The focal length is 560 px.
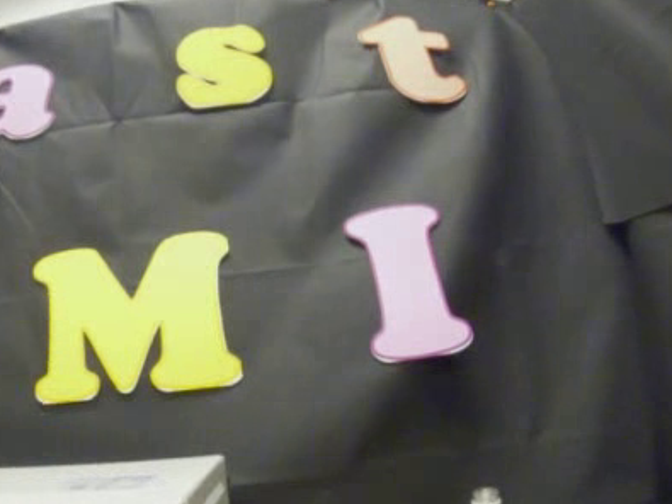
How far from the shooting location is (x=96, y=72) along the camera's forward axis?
1035 mm

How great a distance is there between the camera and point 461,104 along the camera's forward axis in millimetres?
1059

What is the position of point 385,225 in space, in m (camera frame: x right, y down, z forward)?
(0.086, -0.054, 0.945)

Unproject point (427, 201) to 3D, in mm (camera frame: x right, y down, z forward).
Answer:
(165, -107, 966)

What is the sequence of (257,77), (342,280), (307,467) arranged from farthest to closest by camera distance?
1. (257,77)
2. (342,280)
3. (307,467)

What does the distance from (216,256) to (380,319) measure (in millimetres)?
296

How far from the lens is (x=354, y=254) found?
0.920 m

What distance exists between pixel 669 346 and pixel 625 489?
288 millimetres

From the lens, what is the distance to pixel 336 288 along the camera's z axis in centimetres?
89.8

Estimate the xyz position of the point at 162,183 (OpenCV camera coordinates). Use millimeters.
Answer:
(-302, -152, 951)

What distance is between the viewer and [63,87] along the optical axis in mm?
1015

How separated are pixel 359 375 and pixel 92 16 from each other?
108.0 centimetres

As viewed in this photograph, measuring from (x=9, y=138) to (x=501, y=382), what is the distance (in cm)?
105.6

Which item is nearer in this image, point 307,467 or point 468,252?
point 307,467

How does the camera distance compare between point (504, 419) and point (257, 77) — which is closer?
point (504, 419)

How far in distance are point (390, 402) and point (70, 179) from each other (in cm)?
73.1

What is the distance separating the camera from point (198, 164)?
969 mm

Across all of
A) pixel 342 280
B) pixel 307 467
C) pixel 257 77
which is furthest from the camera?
pixel 257 77

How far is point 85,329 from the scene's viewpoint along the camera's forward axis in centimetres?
84.0

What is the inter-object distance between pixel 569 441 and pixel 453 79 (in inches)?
32.02

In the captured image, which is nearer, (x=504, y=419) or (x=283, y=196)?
(x=504, y=419)

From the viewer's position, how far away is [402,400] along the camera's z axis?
0.832 m

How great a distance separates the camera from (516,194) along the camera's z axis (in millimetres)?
987
